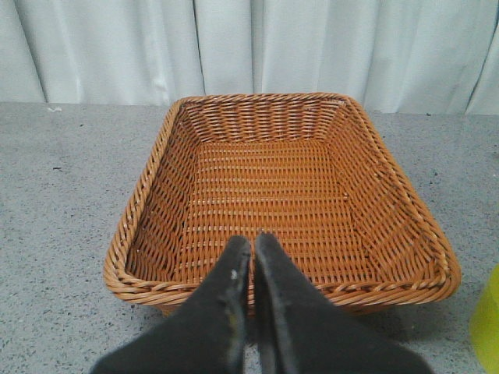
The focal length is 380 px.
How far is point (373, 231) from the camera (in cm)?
34.8
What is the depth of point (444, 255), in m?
0.268
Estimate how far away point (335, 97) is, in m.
0.514
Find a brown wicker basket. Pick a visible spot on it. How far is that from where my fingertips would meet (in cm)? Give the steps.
Where the fingertips would meet: at (248, 280), depth ≈ 11.6 cm
Brown wicker basket: at (297, 167), depth ≈ 46.8 cm
Forward = object depth − fingertip depth = 46.8 − 11.6 = 35.2 cm
Right of the fingertips ≈ 5.8 cm
Down from the fingertips ≈ -3.8 cm
Total distance = √(forward² + right² + down²) = √(35.2² + 5.8² + (-3.8)²) = 35.9 cm
